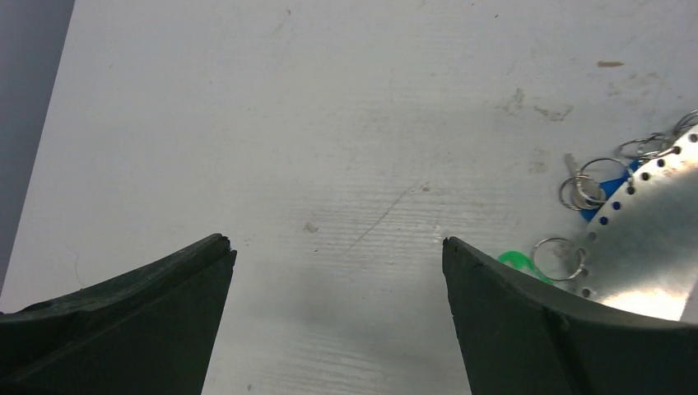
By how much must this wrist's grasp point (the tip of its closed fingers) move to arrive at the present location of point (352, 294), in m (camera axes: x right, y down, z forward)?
(0.008, 0.036, 0.053)

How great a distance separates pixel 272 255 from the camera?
0.217 meters

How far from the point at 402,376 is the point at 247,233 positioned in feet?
0.403

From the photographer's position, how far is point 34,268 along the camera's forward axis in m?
0.252

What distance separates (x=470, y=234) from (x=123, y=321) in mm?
166

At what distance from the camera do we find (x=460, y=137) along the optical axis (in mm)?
208

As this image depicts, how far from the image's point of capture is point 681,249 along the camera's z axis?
172 mm

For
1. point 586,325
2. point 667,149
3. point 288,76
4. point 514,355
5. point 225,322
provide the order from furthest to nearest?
point 288,76 > point 225,322 > point 667,149 > point 514,355 > point 586,325

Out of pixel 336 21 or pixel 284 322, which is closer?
pixel 284 322

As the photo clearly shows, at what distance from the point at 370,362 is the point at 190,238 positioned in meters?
0.137

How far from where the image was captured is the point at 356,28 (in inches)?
9.33

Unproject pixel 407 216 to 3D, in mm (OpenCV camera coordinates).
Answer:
(35, 8, 205)

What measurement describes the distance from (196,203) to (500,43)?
0.217 metres

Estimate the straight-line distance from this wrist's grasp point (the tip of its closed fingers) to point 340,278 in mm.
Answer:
63

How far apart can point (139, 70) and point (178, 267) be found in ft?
0.756

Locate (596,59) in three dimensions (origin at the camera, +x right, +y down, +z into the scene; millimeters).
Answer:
(142, -81, 200)

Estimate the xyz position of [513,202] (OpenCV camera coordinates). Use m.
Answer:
(0.091, 0.000, 0.194)

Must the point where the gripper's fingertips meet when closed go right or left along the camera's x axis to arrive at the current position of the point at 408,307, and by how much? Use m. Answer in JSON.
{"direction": "right", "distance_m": 0.039}

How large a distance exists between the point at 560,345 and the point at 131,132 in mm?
287

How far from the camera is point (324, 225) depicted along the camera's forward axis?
8.43 inches

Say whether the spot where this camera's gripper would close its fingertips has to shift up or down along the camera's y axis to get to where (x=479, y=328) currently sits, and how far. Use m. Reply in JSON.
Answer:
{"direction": "down", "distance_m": 0.021}

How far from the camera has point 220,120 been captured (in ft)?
0.803

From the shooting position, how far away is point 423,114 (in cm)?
21.5

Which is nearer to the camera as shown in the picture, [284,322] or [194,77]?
[284,322]

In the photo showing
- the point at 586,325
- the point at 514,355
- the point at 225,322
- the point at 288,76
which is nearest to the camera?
the point at 586,325

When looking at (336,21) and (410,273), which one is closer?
(410,273)

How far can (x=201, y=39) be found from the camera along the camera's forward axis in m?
0.262
